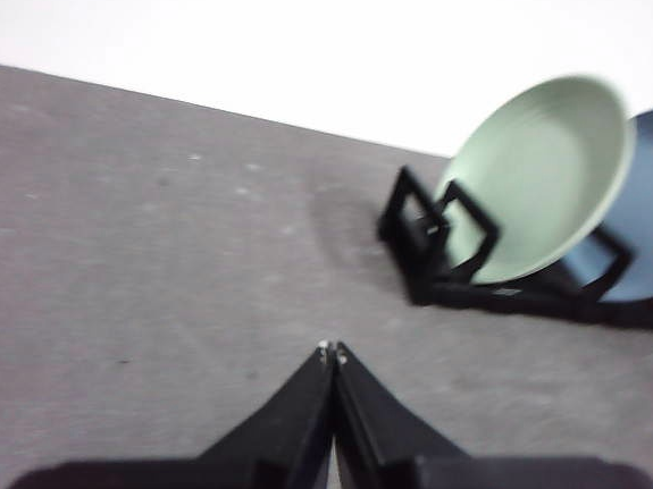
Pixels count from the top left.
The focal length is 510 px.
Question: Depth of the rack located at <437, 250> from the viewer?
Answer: It's roughly 41.0 centimetres from the lens.

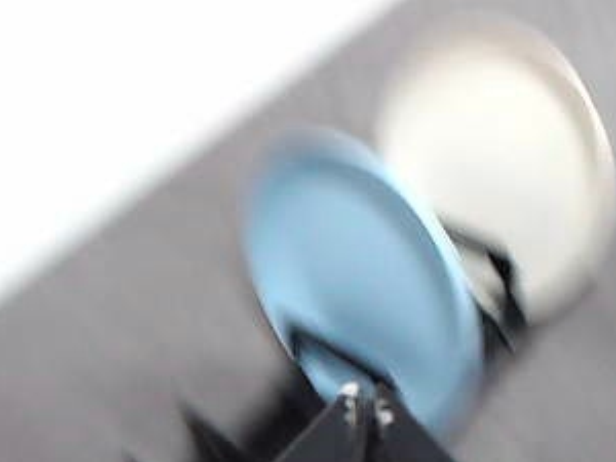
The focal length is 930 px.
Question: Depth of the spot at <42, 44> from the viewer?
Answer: It's roughly 83.5 centimetres from the lens.

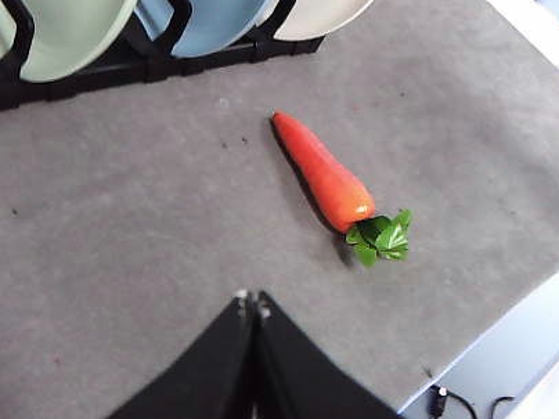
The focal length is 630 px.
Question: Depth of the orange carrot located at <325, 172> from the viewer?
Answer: It's roughly 54.9 centimetres from the lens.

